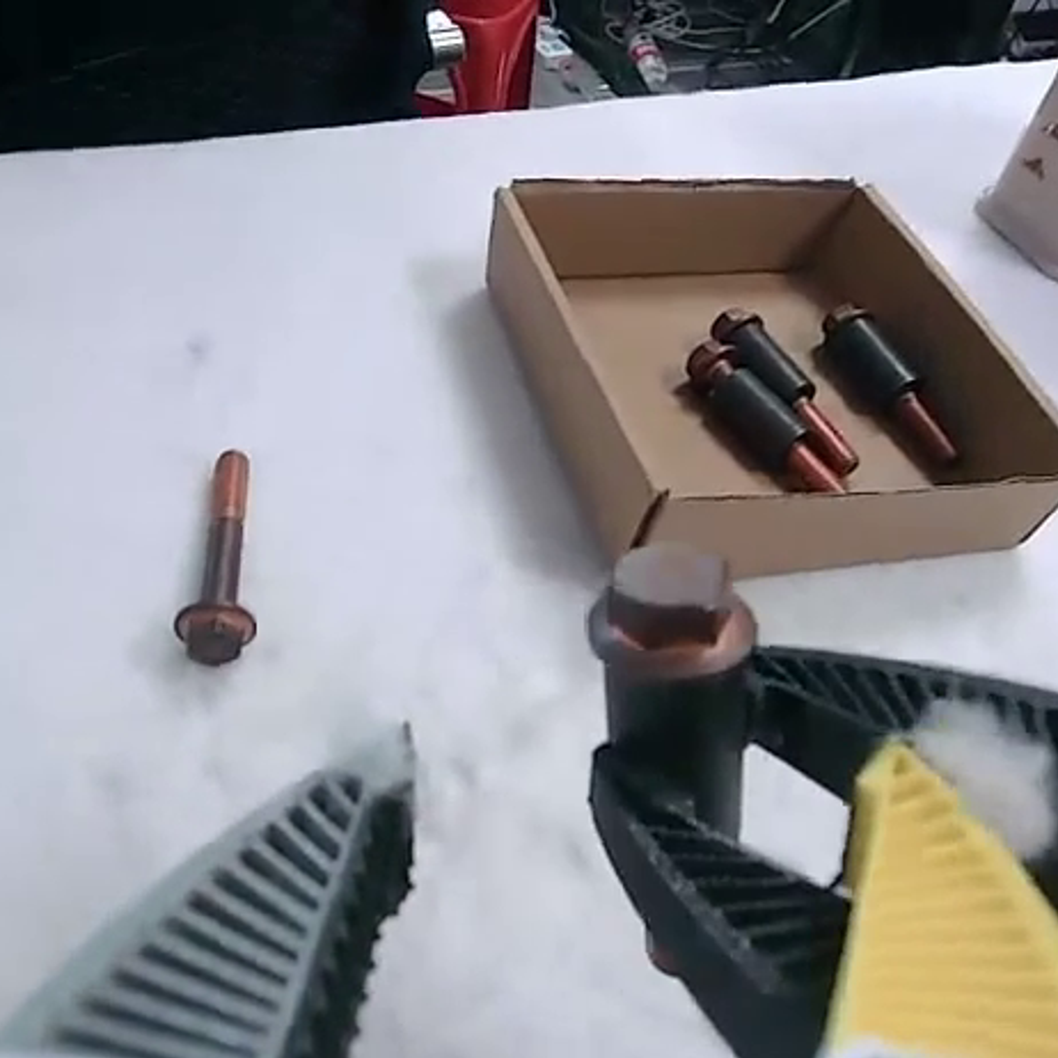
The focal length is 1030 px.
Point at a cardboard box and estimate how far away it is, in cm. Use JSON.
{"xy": [843, 520], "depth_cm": 30.3}
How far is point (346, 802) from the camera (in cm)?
11.4
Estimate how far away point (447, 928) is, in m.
0.24
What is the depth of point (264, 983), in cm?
8.8
